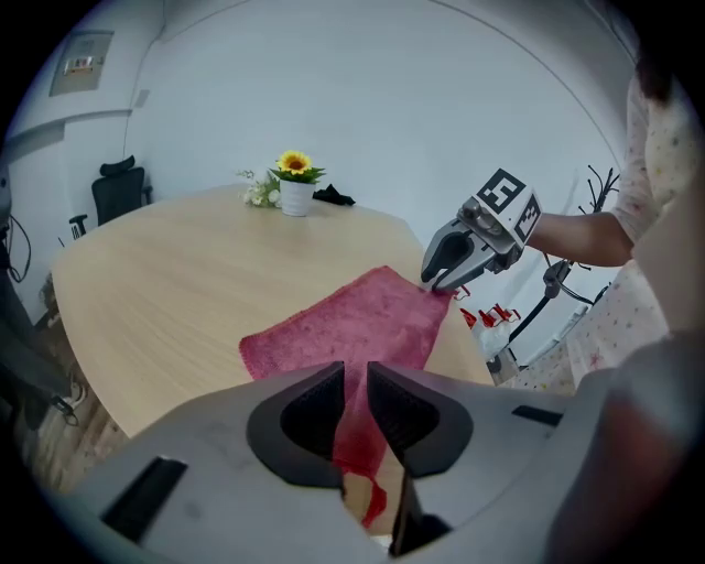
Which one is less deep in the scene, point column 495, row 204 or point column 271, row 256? Point column 495, row 204
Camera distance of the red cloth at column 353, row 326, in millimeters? ~185mm
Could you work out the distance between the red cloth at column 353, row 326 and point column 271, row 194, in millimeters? ~498mm
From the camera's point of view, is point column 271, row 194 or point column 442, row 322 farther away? Point column 271, row 194
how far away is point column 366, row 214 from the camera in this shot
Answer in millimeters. ~726mm
